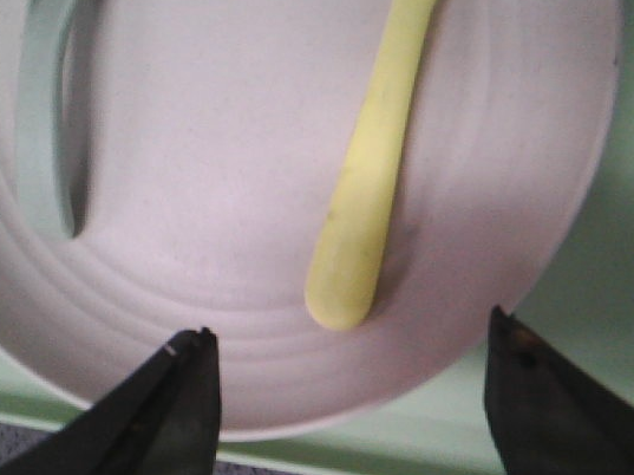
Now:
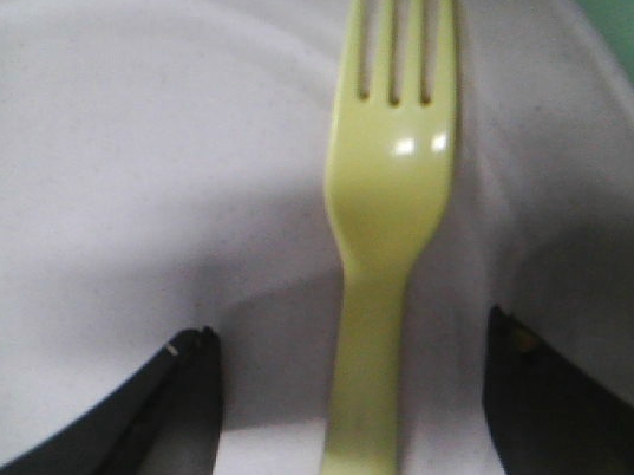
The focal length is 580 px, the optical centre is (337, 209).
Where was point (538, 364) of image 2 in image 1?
on the gripper
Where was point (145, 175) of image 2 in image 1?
out of view
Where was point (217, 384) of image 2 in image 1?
on the gripper
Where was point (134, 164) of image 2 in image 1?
out of view
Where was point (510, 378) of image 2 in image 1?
on the gripper
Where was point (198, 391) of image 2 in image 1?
on the gripper
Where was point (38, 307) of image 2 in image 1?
[182, 14]
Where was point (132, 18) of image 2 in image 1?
out of view
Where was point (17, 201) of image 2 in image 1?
out of view
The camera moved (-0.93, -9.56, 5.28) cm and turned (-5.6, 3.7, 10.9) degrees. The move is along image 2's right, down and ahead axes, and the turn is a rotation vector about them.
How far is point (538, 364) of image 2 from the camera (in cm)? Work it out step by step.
Same point in image 1: it moves with the camera, so can't triangulate
Depth by eye ~ 9.3 cm
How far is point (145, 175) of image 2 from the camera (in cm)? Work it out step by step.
Same point in image 1: out of view, so can't triangulate
Depth by eye ~ 12.9 cm
